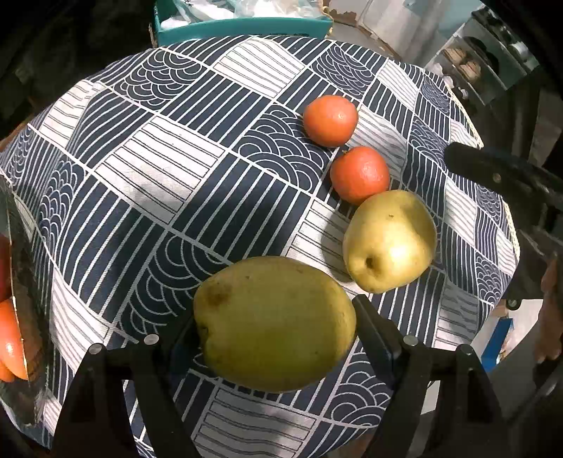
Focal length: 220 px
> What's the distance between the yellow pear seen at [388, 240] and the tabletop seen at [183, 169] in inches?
about 5.4 inches
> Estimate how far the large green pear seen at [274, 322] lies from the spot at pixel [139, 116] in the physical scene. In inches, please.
about 7.2 inches
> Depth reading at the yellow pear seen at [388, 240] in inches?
about 4.0 inches
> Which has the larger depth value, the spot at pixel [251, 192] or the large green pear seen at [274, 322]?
the spot at pixel [251, 192]
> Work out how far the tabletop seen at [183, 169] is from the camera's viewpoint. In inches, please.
about 5.3 inches
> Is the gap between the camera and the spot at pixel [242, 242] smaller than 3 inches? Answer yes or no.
no
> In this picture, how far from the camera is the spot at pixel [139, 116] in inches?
about 5.1 inches
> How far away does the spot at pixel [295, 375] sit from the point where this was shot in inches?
about 2.7 inches
